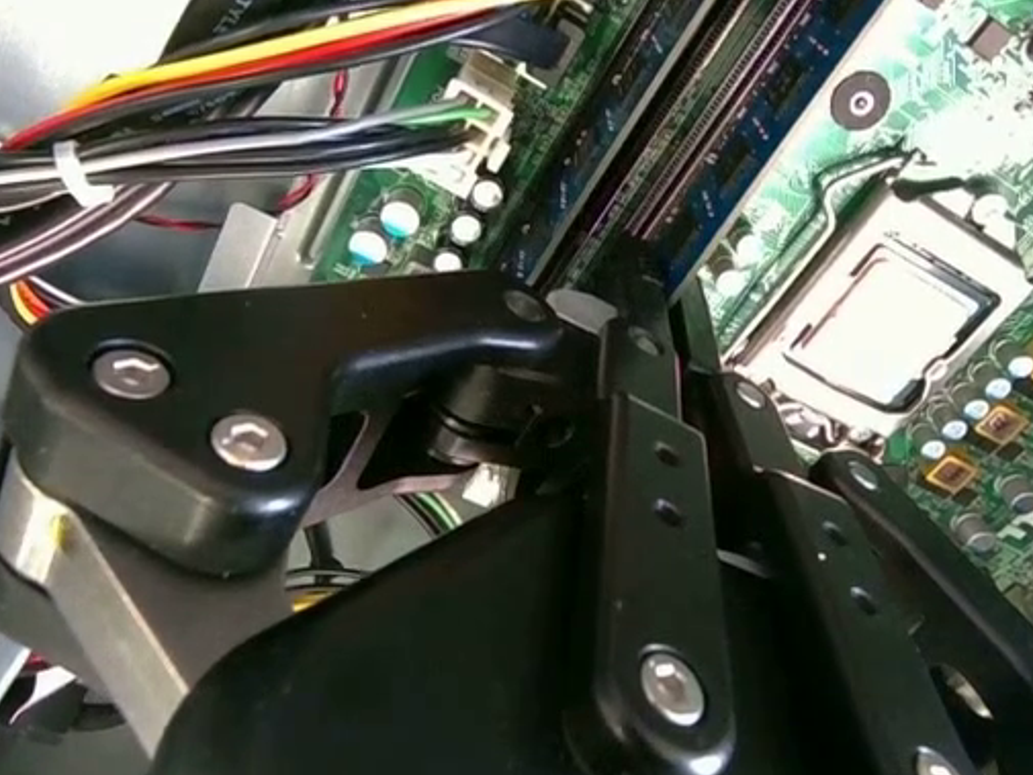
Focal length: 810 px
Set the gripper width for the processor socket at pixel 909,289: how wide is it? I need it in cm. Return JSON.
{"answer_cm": 5.4}

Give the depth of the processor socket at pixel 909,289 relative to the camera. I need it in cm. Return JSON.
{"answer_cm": 17.9}

